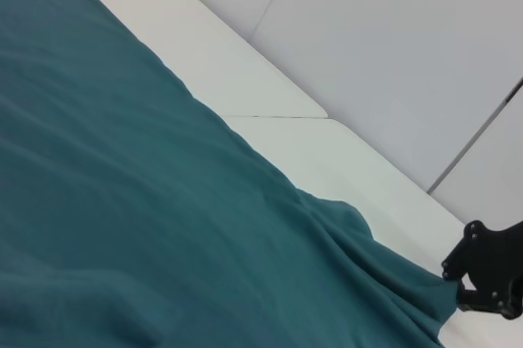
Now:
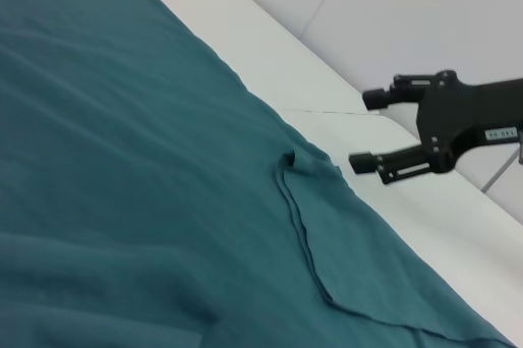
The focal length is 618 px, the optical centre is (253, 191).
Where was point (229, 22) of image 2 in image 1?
[175, 26]
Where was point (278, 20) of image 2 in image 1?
[226, 22]
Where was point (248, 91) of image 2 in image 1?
[194, 97]
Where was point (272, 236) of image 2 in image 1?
[215, 251]
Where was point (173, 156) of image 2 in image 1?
[113, 170]
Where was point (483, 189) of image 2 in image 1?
[428, 191]
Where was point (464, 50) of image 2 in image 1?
[408, 54]
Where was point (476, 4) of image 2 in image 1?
[419, 9]
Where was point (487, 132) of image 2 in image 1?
moved
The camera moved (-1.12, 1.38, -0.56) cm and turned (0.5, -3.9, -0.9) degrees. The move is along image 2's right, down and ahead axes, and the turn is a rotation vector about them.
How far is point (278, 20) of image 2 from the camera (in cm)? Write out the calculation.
In image 1: (226, 22)
Lens distortion: small
Corrected for the turn = (226, 22) rotated by (-0.5, 3.9, 0.9) degrees = (271, 28)
Parallax in y = 28 − 20 = 8 px, too small to triangulate
Depth ≈ 103.8 cm
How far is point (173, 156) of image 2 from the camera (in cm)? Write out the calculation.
In image 1: (113, 170)
Lens distortion: small
Corrected for the turn = (113, 170) rotated by (-0.5, 3.9, 0.9) degrees = (157, 174)
Parallax in y = 174 − 156 = 18 px
Pixels from centre = 174 − 191 = -17 px
Depth = (focal length × move down − pixels from centre × move ahead) / parallax = (618 × 1.38 − (-17) × (-0.56)) / 18 = (852.84 − 9.52) / 18 = 843.32 / 18 = 46.9 cm
